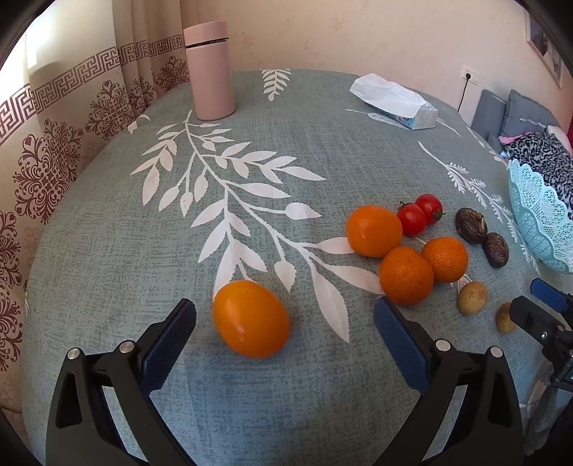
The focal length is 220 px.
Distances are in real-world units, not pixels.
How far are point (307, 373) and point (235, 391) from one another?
41 millimetres

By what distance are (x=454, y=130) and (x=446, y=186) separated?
0.271m

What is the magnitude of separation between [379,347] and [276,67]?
1.089 m

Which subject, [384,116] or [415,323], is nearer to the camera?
[415,323]

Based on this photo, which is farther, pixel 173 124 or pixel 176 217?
pixel 173 124

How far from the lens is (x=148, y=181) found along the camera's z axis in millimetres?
193

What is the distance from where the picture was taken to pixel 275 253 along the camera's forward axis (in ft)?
0.509

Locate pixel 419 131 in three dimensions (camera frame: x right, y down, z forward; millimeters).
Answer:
(228, -177, 287)

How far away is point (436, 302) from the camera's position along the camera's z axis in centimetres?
13.1

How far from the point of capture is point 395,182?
0.680ft

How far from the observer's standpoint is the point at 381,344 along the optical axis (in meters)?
0.115

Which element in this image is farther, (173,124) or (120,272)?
(173,124)

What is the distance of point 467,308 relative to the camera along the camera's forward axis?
0.114 meters

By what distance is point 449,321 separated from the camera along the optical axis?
12.0 cm

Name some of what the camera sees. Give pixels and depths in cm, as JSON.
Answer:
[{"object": "pink flask", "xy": [211, 72], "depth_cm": 23.3}, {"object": "lone orange", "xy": [250, 318], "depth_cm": 9.9}]

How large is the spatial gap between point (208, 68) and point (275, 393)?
357 mm

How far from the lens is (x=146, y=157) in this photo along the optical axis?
217mm

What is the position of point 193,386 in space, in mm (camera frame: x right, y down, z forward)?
(-51, 84, 96)
